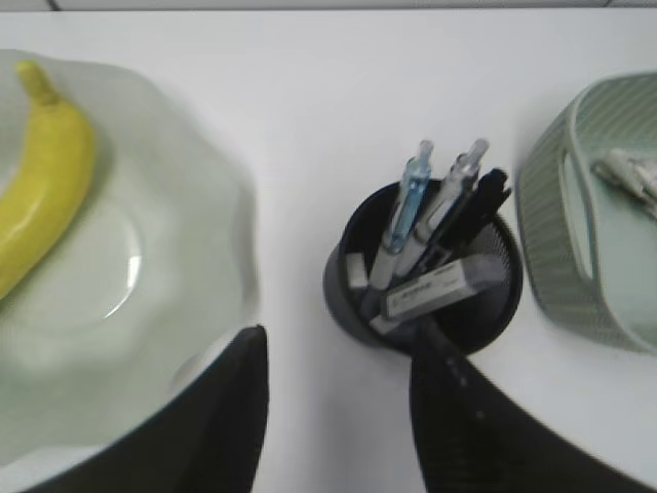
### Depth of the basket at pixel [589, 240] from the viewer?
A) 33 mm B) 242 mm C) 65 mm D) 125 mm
B

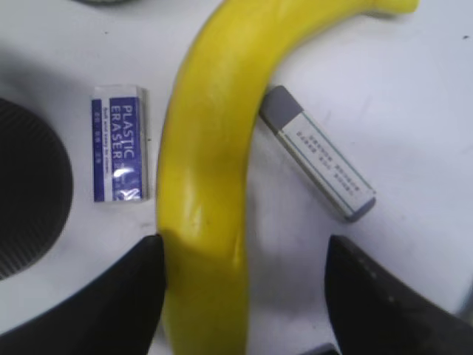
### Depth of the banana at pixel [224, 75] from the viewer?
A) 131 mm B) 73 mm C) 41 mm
A

